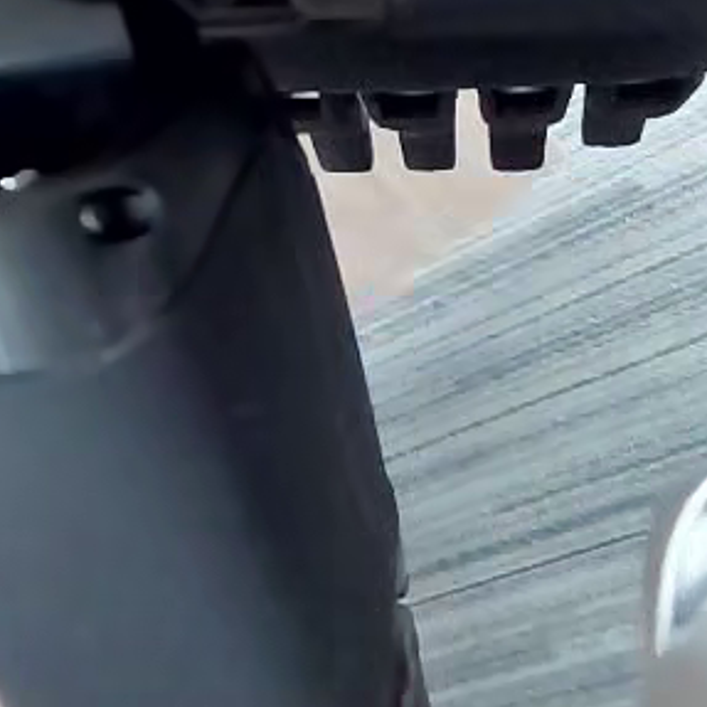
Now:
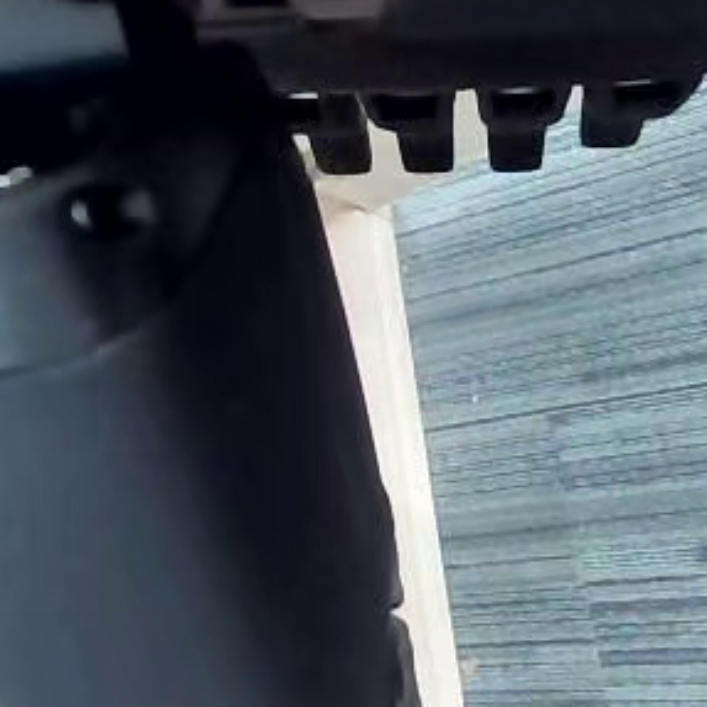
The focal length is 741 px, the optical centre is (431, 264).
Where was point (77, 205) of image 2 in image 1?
on the gripper
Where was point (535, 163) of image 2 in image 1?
on the gripper
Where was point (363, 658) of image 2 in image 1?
on the gripper
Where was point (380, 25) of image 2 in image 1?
on the gripper
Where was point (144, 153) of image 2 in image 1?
on the gripper
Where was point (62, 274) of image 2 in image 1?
on the gripper
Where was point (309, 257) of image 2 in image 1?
on the gripper
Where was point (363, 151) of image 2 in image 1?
on the gripper
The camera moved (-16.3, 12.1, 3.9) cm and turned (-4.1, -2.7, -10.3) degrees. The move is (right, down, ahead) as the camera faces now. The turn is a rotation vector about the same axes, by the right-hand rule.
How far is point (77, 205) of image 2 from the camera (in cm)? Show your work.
Same point in image 1: it moves with the camera, so can't triangulate
Depth ≈ 4.6 cm
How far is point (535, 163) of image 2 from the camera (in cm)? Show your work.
Same point in image 1: it moves with the camera, so can't triangulate
Depth ≈ 12.8 cm
